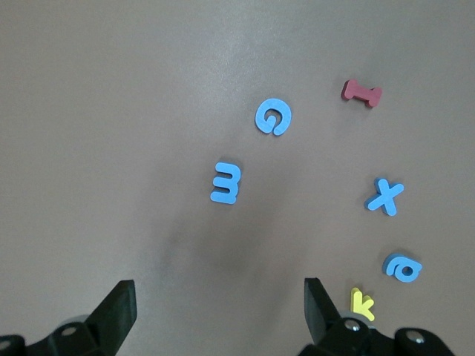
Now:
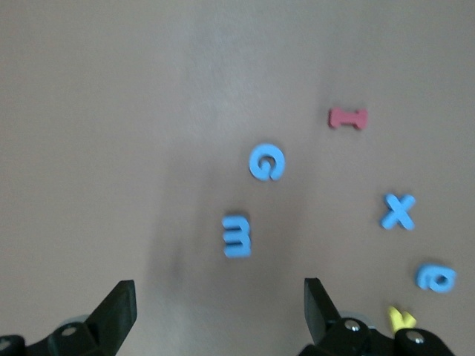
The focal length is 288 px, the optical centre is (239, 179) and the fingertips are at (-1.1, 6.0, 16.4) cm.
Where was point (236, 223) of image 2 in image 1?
[229, 170]
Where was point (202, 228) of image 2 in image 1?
[194, 167]
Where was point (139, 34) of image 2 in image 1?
out of view
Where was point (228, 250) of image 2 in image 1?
[215, 193]
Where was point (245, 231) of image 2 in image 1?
[235, 179]
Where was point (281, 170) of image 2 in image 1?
[285, 127]
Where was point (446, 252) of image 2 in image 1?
[419, 246]
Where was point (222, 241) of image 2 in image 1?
[210, 184]
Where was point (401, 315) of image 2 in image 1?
[362, 297]
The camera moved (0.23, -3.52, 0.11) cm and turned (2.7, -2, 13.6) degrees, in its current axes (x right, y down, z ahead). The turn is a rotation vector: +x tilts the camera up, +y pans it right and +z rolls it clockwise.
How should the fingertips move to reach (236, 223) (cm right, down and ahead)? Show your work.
In image 1: (229, 170)
Lens distortion: small
Without the rotation = (229, 170) rotated by (-2.7, 2, -13.6) degrees = (239, 185)
Parallax in y = 185 − 223 = -38 px
Pixels from centre = 185 − 179 = 6 px
Depth = (focal length × move down − pixels from centre × move ahead) ÷ parallax = (288 × (-3.52) − 6 × 0.11) ÷ (-38) = (-1013.76 − 0.66) ÷ (-38) = -1014.42 ÷ (-38) = 26.7 cm
Right of the camera = (x − centre x) × depth ÷ focal length = (236 − 239) × 26.7 ÷ 288 = -0.3 cm
Down from the camera = (y − centre y) × depth ÷ focal length = (223 − 179) × 26.7 ÷ 288 = 4.1 cm
Offset = (right, down, depth) − fingertips = (-0.3, 4.1, 26.7) − (-1.1, 6.0, 16.4) = (0.8, -1.9, 10.3) cm
Would closing now pinch that exact spot? no
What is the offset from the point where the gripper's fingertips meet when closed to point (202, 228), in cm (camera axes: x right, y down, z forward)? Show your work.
In image 1: (194, 167)
Lens distortion: small
Without the rotation = (194, 167) rotated by (-2.7, 2, -13.6) degrees = (204, 190)
Parallax in y = 190 − 228 = -38 px
Pixels from centre = 190 − 179 = 11 px
Depth = (focal length × move down − pixels from centre × move ahead) ÷ parallax = (288 × (-3.52) − 11 × 0.11) ÷ (-38) = (-1013.76 − 1.21) ÷ (-38) = -1014.97 ÷ (-38) = 26.7 cm
Right of the camera = (x − centre x) × depth ÷ focal length = (202 − 239) × 26.7 ÷ 288 = -3.4 cm
Down from the camera = (y − centre y) × depth ÷ focal length = (228 − 179) × 26.7 ÷ 288 = 4.5 cm
Offset = (right, down, depth) − fingertips = (-3.4, 4.5, 26.7) − (-1.1, 6.0, 16.4) = (-2.3, -1.5, 10.3) cm
Would closing now pinch that exact spot? no
